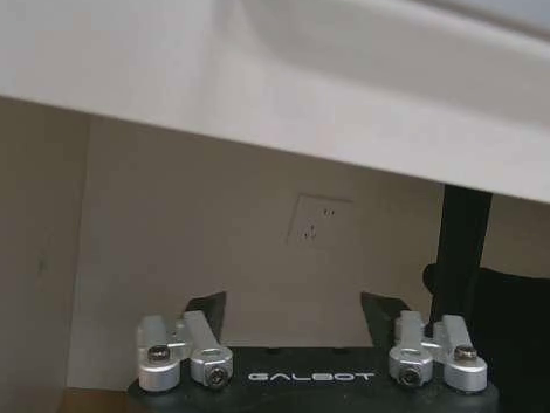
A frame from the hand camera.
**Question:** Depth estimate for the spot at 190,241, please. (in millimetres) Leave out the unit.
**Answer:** 679

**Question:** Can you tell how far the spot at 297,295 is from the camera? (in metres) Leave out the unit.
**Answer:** 0.741

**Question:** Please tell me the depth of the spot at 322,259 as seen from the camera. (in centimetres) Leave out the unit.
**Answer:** 72.7

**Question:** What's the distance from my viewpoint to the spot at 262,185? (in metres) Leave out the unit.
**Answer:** 0.671

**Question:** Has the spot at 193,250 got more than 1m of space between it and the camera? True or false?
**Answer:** False

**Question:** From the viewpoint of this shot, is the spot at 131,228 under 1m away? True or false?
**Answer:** True

